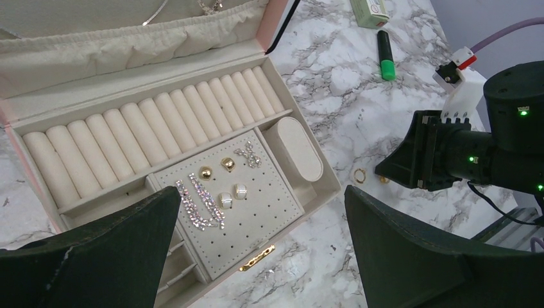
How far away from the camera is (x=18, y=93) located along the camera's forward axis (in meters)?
0.186

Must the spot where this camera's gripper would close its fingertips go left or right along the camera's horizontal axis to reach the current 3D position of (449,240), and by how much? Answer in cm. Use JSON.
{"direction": "right", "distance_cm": 5.6}

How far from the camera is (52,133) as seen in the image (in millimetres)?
199

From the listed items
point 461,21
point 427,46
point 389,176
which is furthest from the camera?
point 461,21

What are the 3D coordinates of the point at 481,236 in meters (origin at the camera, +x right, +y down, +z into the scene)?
(0.394, 0.151, 0.523)

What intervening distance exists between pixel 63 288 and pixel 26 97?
0.187 metres

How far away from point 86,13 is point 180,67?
8.5 cm

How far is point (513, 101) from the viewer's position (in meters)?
0.223

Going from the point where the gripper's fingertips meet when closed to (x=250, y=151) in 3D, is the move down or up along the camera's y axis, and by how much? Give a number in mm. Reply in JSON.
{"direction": "up", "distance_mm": 24}

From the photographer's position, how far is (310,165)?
0.279 metres

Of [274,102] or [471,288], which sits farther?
[274,102]

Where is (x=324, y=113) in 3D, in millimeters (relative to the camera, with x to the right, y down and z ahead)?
(76, -66, 423)

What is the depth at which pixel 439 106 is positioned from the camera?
1.879 feet

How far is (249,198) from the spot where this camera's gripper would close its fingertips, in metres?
0.103

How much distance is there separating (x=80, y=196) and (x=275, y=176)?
0.158m

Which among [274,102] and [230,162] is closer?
[230,162]

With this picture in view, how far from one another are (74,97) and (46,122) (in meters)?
0.025

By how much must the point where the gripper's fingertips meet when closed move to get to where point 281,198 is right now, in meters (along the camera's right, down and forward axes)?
(0.013, 0.020, 0.114)

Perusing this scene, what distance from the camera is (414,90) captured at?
0.547 m

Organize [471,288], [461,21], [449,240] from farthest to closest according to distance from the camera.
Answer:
[461,21], [449,240], [471,288]

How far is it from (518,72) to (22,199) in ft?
1.461

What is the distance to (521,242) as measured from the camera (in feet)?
1.869

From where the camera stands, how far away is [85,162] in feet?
0.678

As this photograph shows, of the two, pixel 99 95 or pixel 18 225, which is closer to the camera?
pixel 99 95

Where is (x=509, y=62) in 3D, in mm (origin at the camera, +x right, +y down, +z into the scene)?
(515, -208, 603)

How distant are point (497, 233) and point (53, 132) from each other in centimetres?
71.5

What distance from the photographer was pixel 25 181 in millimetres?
241
